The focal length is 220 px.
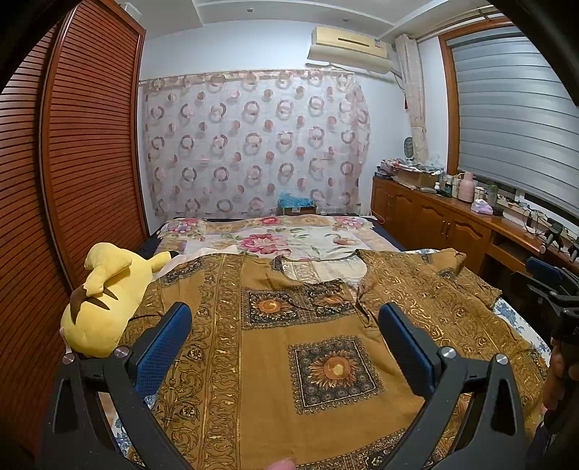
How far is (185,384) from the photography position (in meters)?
0.20

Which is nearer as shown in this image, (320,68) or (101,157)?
(101,157)

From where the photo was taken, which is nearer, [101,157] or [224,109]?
[101,157]

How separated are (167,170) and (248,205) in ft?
2.92

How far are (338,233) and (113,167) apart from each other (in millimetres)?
1296

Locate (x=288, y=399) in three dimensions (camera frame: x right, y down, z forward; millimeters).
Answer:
(5, 160, 192)

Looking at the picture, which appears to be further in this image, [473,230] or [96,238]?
[473,230]

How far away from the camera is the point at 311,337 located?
10.79 inches

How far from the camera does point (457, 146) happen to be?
141.6 centimetres

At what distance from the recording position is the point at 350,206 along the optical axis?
89.12 inches

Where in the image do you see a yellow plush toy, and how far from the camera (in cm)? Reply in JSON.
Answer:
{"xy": [104, 303], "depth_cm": 41.1}

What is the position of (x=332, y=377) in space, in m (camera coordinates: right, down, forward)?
(0.054, 0.149, 0.216)

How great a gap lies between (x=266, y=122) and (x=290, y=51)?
2.670 feet

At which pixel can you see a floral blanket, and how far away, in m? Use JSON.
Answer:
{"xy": [282, 238], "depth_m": 1.245}

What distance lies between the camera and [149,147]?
1.72 metres

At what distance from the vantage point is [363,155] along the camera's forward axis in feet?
6.85

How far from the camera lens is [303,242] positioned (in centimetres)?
121.0

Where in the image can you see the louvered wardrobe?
(72, 162)

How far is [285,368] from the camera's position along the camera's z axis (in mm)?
230

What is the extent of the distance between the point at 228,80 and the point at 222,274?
2.03 m
